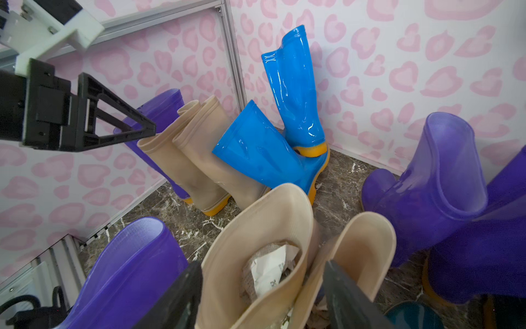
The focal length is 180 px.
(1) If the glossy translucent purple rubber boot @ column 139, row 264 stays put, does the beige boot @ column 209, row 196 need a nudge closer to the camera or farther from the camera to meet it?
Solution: closer
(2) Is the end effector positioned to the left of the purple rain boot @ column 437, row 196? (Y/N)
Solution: Y
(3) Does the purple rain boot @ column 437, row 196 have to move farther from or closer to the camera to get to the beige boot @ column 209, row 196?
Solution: farther
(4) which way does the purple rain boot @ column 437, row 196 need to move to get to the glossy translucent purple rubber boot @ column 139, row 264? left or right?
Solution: left
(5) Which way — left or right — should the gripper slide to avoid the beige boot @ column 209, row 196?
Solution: right
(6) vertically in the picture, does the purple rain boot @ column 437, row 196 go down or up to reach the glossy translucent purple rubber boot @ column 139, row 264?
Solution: down
